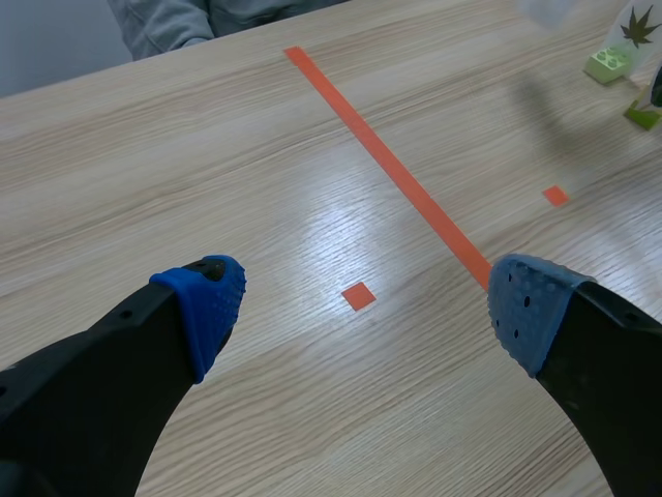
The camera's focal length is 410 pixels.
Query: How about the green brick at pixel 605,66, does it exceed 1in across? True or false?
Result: true
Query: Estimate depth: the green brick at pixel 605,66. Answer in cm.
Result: In camera coordinates, the green brick at pixel 605,66 has a depth of 45cm.
